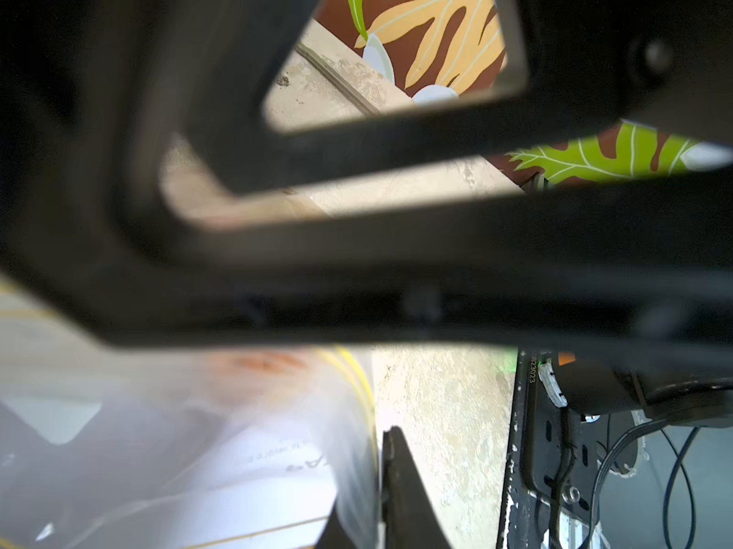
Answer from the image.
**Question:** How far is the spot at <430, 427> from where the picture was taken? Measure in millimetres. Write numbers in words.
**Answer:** two hundred twenty millimetres

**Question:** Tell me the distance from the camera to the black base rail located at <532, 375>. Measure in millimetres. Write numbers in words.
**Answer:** two hundred seventy-seven millimetres

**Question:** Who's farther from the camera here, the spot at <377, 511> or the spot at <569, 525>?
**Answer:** the spot at <569, 525>

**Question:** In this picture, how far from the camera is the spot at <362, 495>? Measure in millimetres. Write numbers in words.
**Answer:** sixty-eight millimetres

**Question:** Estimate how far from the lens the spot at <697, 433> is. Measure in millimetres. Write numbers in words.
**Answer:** three hundred thirty-five millimetres

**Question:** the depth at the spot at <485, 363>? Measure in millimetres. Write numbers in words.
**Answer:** two hundred sixty-six millimetres

